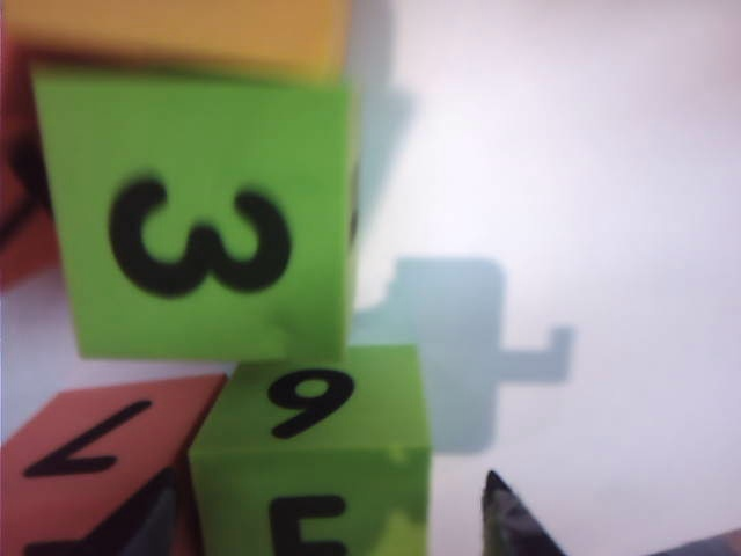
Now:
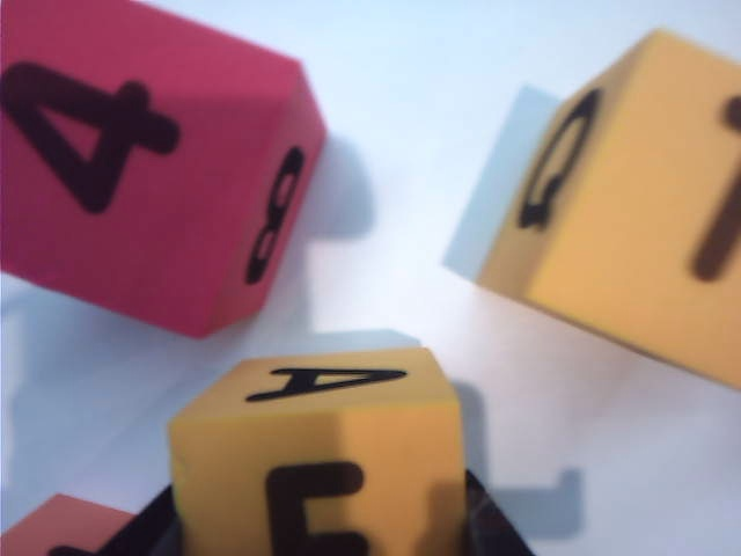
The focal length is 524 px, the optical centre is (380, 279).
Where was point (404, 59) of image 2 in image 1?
out of view
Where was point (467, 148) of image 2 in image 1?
out of view
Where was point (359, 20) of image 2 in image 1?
out of view
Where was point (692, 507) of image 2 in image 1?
[645, 142]
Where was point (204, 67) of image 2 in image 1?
out of view
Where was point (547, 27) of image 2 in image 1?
out of view
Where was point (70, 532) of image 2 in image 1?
out of view
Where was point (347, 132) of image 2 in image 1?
out of view
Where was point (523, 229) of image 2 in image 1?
out of view
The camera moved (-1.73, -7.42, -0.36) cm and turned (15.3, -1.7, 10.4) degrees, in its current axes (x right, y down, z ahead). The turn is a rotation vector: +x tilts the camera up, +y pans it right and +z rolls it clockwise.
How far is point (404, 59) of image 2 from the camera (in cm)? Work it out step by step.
Match in image 1: out of view, so can't triangulate
Estimated depth ≈ 13.8 cm
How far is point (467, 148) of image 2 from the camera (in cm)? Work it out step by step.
Match in image 1: out of view, so can't triangulate
Estimated depth ≈ 14.0 cm
